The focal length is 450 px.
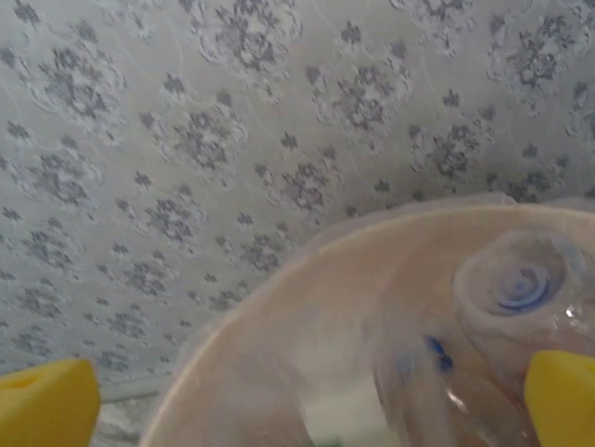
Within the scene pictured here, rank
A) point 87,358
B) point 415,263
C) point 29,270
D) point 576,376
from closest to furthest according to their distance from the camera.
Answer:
point 576,376 → point 415,263 → point 29,270 → point 87,358

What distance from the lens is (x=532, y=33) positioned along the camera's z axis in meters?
0.267

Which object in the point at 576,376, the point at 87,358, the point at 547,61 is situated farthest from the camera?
the point at 87,358

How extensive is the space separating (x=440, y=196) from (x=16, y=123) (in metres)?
0.318

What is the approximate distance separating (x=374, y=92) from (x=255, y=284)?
225mm

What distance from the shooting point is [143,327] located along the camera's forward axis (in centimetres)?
48.5

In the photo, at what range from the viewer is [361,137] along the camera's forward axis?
0.319 metres

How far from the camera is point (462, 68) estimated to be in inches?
11.15

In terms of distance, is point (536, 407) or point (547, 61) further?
point (547, 61)

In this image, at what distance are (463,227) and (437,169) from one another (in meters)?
0.137

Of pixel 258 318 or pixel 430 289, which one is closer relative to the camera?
pixel 258 318

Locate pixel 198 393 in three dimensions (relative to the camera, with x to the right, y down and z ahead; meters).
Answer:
(-0.042, 0.072, 0.192)

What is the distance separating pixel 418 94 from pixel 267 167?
0.120 m

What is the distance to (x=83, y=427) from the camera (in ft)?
0.302

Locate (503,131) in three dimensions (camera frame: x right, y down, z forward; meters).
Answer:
(0.151, -0.067, 0.320)

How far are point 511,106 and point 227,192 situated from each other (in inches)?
8.56

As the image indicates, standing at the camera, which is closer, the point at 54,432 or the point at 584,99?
the point at 54,432

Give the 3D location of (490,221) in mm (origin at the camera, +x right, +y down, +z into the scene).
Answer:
(92, -1, 210)

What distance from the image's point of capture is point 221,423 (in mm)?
208

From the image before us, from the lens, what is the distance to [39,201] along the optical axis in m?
0.348

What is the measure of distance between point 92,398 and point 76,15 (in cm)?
23.3

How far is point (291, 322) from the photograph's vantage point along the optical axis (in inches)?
8.60

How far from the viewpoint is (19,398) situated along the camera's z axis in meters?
0.075
